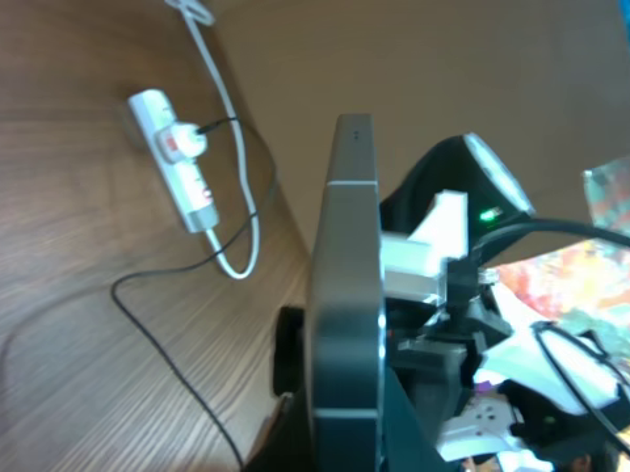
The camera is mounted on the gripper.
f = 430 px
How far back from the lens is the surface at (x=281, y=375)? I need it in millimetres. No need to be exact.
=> 225 mm
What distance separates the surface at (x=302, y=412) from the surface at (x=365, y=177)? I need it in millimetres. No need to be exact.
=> 46 mm
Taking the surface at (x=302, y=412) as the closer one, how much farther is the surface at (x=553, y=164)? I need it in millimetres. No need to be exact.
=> 788 mm
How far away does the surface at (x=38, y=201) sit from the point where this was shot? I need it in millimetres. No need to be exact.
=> 417 mm
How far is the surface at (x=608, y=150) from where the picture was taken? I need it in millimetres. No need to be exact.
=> 829 mm
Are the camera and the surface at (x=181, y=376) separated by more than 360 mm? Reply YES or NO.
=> YES
